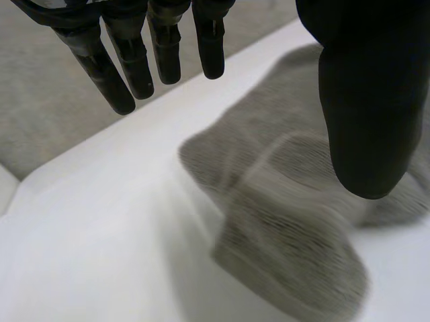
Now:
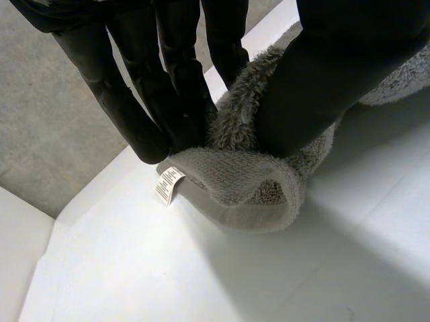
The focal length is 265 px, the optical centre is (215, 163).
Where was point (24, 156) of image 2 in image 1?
[2, 117]
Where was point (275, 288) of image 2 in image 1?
[171, 282]
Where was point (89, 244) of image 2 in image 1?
[49, 215]
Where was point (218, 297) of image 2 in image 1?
[136, 280]
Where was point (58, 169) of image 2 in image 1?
[33, 136]
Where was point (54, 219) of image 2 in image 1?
[20, 181]
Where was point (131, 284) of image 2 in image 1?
[78, 257]
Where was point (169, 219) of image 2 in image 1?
[120, 213]
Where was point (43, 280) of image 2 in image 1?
[1, 238]
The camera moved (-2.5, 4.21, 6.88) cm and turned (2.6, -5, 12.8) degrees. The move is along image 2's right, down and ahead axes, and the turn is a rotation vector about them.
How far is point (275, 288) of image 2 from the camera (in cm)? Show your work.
Match in image 1: (171, 282)
Lens distortion: small
With the camera's turn undone = (171, 282) rotated by (-2.6, 5, -12.8) degrees = (223, 300)
Disparity in x = 223 - 275 = -52 px
Pixels from centre = 223 - 215 = 8 px
Depth = (focal length · move right - pixels from centre · move ahead) / disparity = (265 · (-2.5) - 8 · 6.88) / (-52) = (-662.5 - 55.04) / (-52) = -717.54 / (-52) = 13.8 cm
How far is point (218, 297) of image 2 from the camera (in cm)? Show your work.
Match in image 1: (136, 280)
Lens distortion: small
With the camera's turn undone = (136, 280) rotated by (-2.6, 5, -12.8) degrees = (188, 305)
Disparity in x = 188 - 218 = -30 px
Pixels from centre = 188 - 215 = -27 px
Depth = (focal length · move right - pixels from centre · move ahead) / disparity = (265 · (-2.5) - (-27) · 6.88) / (-30) = (-662.5 - (-185.76)) / (-30) = -476.74 / (-30) = 15.9 cm
